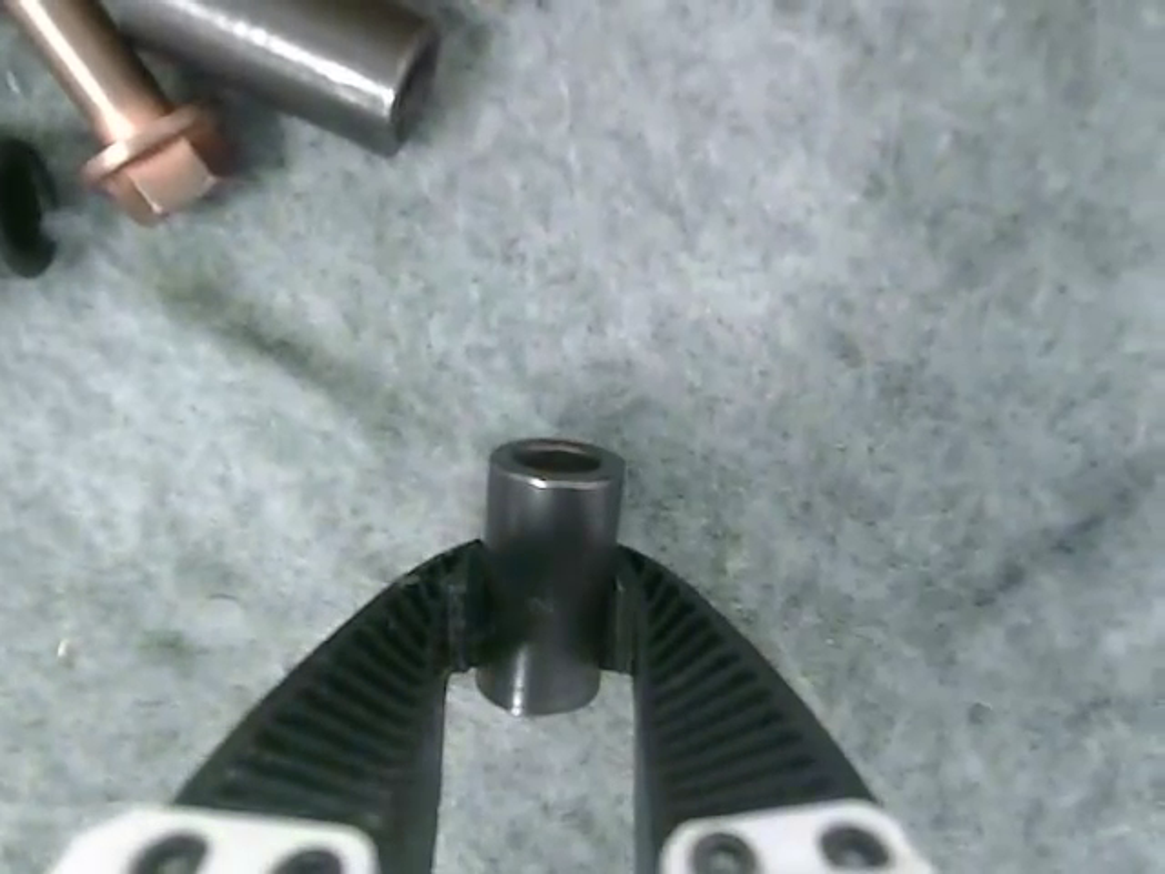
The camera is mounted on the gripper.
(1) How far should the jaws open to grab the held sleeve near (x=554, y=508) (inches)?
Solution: 0.7 in
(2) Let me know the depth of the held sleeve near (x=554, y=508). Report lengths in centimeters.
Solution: 10.7 cm
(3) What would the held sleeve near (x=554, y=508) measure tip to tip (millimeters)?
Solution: 39 mm
